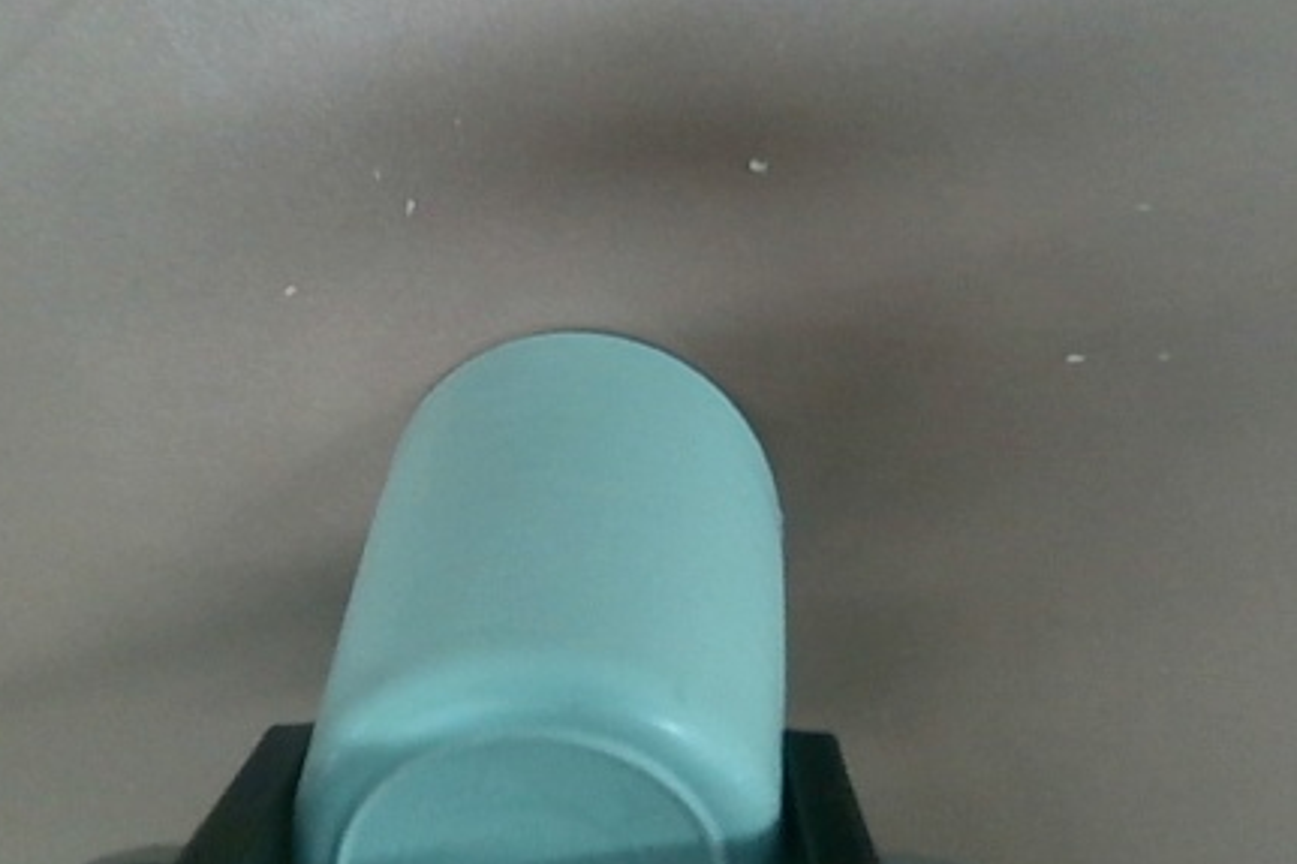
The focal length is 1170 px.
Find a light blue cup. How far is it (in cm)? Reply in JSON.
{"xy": [540, 805], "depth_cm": 12.5}
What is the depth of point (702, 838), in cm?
12.6
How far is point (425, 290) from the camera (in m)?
0.19
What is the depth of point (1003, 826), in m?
0.22
